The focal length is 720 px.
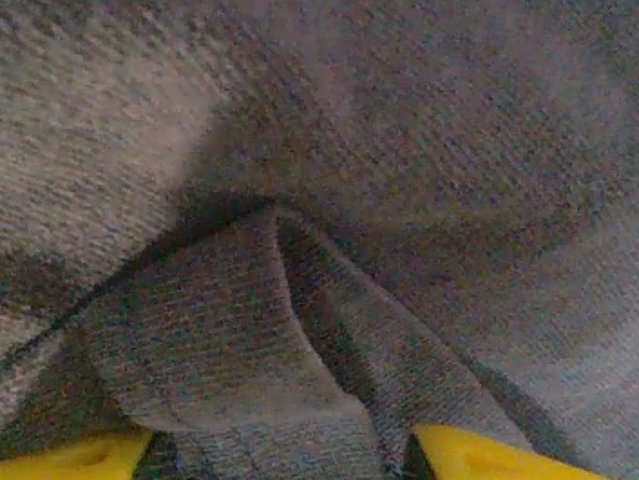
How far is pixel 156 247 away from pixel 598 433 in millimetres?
91

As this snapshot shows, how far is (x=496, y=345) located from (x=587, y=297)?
0.66 inches

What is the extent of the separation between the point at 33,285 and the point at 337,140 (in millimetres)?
39

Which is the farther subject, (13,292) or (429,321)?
(429,321)

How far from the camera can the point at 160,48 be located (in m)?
0.07

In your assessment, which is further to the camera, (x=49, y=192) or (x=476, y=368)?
(x=476, y=368)

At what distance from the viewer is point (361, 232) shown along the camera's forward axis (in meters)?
0.09

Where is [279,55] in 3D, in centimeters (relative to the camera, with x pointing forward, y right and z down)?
(8.0, -0.5, -2.1)

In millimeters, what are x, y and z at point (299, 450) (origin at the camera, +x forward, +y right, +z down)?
(85, -2, 24)

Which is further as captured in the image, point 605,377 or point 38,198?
point 605,377

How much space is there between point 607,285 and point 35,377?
3.40 inches

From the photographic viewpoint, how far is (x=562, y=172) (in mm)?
102

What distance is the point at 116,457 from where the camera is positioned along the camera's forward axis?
80mm

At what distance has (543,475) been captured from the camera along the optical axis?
7.8 centimetres

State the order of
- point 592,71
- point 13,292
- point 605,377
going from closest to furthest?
1. point 13,292
2. point 592,71
3. point 605,377

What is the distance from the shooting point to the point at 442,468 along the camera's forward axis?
0.08 meters

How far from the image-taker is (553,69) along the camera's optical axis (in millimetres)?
94

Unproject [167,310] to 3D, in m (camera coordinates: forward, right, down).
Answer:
(0.076, -0.016, 0.007)

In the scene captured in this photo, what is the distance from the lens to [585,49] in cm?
9.5

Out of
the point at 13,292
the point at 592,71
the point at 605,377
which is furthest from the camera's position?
the point at 605,377

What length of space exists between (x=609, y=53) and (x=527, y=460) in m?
0.05

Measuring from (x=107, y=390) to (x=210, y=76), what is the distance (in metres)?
0.04

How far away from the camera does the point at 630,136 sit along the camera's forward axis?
10.4 cm
